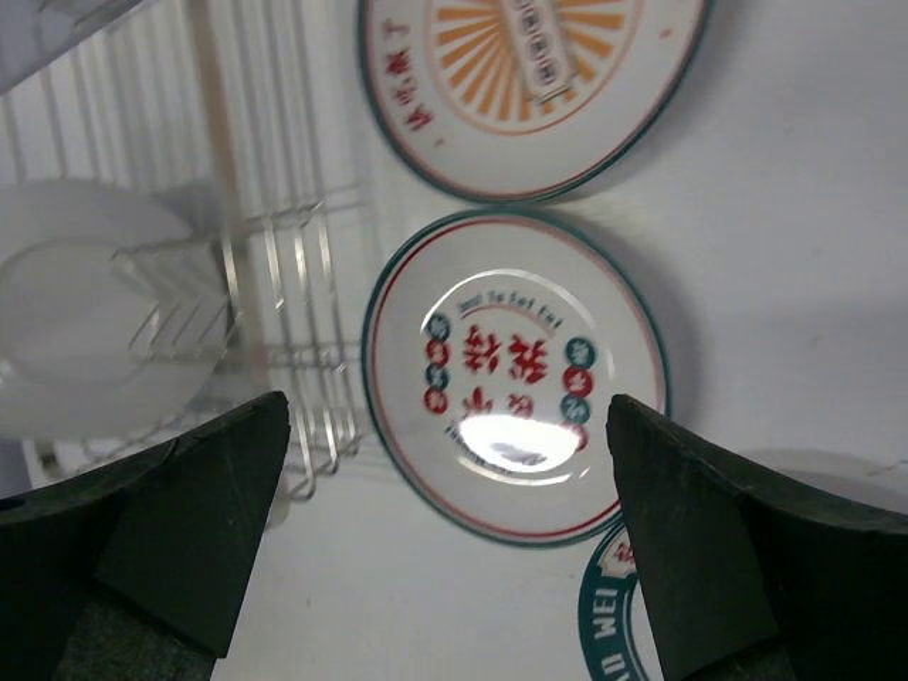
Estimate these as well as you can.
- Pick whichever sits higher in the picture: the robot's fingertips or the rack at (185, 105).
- In the picture, the rack at (185, 105) appears higher than the robot's fingertips.
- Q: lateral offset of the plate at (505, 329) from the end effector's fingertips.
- Looks like 2.8 centimeters to the right.
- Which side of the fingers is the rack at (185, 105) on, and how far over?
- Something like 22.7 centimeters to the left.
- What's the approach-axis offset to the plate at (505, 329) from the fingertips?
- The plate at (505, 329) is 13.6 centimeters ahead.
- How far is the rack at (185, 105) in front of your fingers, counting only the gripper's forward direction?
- Looks like 35.3 centimeters.
